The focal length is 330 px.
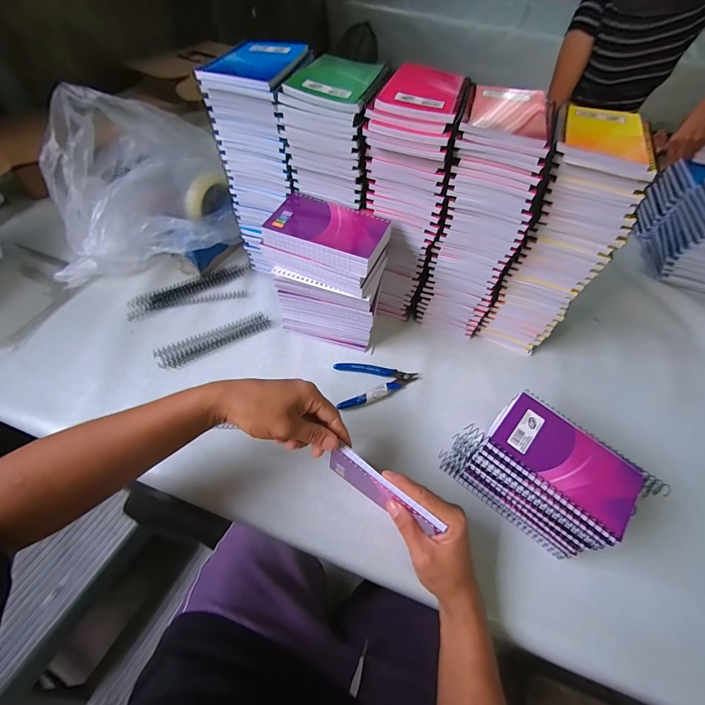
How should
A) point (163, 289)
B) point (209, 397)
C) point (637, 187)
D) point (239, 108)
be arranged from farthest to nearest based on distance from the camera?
1. point (163, 289)
2. point (239, 108)
3. point (637, 187)
4. point (209, 397)

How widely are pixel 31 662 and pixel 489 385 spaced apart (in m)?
0.919

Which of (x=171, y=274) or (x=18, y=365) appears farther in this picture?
(x=171, y=274)

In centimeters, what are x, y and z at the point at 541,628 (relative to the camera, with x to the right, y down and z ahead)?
(18.8, 27.4, 32.8)

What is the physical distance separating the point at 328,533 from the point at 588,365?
46.2cm

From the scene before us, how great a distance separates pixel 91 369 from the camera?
1.468 ft

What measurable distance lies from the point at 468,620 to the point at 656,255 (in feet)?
2.401

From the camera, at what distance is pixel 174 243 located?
1.611ft

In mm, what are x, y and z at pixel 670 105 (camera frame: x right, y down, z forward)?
(1650, -1285, 1708)

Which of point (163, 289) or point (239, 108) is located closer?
point (239, 108)

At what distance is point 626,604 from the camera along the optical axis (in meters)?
0.346

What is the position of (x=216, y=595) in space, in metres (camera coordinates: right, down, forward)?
(-0.175, 0.313, 0.425)

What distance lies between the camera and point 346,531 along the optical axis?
36.0cm

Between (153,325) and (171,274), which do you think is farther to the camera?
(171,274)

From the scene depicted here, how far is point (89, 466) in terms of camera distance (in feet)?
0.830

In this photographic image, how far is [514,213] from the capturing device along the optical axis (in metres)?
0.351

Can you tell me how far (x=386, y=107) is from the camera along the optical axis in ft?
1.076

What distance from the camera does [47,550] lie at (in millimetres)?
666

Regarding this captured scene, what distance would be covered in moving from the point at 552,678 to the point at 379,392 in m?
0.893

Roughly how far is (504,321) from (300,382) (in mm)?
343

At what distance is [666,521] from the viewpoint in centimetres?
37.8

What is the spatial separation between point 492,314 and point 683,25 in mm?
1099

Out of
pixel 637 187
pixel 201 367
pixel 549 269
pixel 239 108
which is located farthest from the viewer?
pixel 201 367
